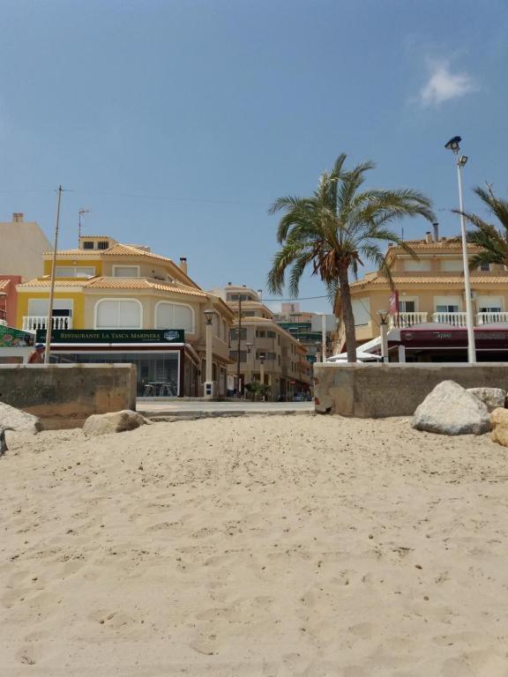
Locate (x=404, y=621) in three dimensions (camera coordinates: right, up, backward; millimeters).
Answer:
(878, -1656, -3186)

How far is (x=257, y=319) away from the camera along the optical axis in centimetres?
6397

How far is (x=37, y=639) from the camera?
119 inches

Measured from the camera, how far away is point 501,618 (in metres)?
3.19

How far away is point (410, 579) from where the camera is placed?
3707 millimetres

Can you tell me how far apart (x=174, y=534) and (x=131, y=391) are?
6.22 meters

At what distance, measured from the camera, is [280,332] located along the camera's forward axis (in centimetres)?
6719

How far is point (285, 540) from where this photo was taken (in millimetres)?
4395

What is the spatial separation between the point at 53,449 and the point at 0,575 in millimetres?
4285

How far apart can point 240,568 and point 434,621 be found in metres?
1.37

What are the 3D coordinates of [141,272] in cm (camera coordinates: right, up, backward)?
(-821, 480, -3981)

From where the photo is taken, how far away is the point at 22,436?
340 inches

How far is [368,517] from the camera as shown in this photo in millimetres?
4867

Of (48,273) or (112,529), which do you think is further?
(48,273)

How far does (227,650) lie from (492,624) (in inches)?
60.1

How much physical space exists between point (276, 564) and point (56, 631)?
5.08 feet

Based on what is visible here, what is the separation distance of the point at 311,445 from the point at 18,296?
33238 millimetres

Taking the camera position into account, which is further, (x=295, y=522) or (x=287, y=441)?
(x=287, y=441)

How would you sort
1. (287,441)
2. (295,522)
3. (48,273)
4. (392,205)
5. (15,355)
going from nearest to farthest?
(295,522) < (287,441) < (392,205) < (15,355) < (48,273)

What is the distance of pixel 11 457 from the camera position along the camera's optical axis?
7.61 m

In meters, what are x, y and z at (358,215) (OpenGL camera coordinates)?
(3.80, 4.48, -19.84)

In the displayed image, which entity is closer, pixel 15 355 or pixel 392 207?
pixel 392 207

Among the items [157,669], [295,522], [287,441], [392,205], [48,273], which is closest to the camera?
[157,669]
